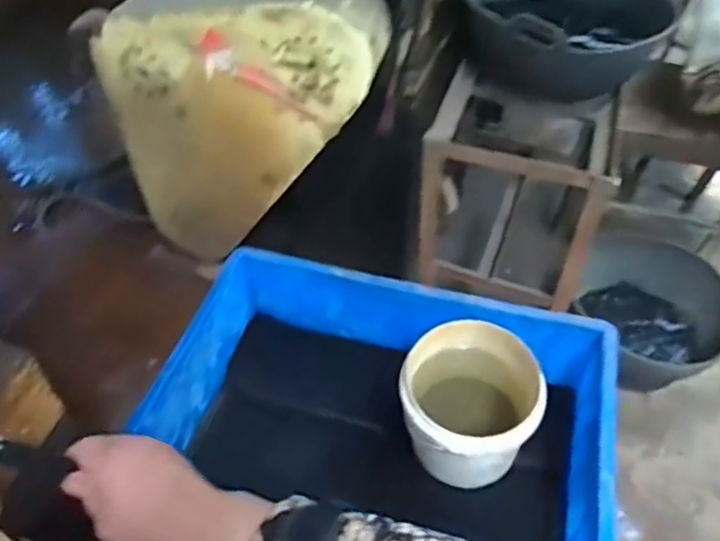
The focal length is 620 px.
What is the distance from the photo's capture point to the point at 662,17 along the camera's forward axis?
138.3 cm

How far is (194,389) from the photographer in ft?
2.56

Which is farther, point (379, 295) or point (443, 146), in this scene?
point (443, 146)

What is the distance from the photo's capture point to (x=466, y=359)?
795 mm

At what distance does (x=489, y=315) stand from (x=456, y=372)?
87mm

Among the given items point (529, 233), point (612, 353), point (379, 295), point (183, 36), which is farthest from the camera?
point (529, 233)

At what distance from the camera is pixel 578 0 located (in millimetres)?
1425

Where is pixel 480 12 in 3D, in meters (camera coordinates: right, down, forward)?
(0.254, -0.540, 1.285)

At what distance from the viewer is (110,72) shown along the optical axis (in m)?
1.28

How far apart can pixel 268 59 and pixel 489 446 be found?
0.79 meters

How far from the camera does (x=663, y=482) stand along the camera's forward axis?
1482mm

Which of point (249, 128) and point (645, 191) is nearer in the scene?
point (249, 128)

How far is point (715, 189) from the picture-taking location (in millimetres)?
2143

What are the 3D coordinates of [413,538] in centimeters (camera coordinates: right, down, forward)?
(3.2, 15.6, 36.8)

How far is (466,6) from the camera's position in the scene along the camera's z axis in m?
1.29

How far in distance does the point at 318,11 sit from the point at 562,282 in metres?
0.77

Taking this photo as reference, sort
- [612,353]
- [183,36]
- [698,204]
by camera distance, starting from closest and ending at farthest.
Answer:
[612,353] → [183,36] → [698,204]

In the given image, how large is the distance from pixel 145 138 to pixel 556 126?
1221 mm

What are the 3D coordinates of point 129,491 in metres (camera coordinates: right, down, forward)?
(-0.152, 0.145, 0.414)

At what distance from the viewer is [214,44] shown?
1.15 metres

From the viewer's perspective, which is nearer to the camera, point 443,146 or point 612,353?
point 612,353

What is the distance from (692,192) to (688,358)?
83.7 cm

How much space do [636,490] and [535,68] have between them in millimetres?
1029
